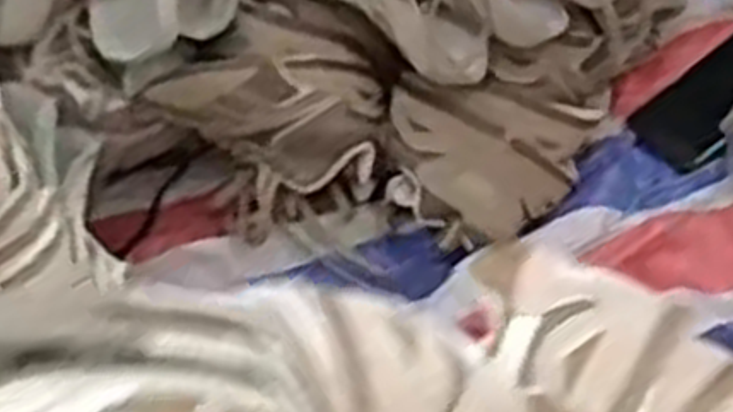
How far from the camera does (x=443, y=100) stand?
99.3 centimetres

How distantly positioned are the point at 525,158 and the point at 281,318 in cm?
51.7

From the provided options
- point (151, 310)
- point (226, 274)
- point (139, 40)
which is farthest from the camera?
point (226, 274)

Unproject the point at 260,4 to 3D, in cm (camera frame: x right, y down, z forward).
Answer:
(-7.5, -14.7, 100.2)

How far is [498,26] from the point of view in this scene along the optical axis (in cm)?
93.9

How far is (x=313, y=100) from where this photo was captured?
3.168 feet

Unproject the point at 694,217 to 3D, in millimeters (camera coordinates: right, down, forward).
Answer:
(250, 9, 1001)

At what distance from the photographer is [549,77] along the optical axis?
0.98m

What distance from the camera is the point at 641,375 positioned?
52.2 centimetres

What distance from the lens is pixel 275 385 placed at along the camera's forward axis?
0.46 m

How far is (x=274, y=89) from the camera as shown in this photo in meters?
0.97

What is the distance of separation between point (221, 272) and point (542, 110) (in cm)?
27.0

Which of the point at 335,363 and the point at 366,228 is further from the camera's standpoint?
the point at 366,228

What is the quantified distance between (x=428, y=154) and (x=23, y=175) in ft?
0.95

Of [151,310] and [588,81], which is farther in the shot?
[588,81]

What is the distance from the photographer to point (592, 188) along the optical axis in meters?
1.03

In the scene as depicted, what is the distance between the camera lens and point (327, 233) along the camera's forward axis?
1.07 meters

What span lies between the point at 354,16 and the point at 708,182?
307 millimetres

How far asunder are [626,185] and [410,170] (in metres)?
0.18

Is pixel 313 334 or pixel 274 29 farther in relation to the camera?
pixel 274 29

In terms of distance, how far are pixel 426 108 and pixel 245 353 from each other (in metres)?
0.55

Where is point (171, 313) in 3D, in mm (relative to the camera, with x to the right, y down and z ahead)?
(-67, 38, 484)

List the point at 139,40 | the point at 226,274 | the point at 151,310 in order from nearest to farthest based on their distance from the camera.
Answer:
the point at 151,310 < the point at 139,40 < the point at 226,274
